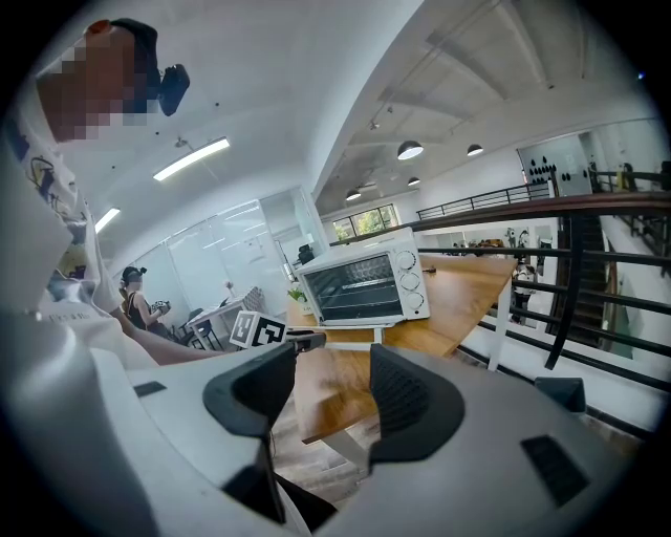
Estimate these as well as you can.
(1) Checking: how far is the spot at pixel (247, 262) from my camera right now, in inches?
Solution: 125.4
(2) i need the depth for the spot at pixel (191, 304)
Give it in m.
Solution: 2.762
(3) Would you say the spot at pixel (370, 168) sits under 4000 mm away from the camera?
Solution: nope
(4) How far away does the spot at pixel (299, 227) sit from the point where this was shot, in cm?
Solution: 386.6
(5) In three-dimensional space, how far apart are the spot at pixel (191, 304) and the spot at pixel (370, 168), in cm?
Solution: 642.6
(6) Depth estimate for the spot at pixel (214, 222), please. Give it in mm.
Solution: 2885
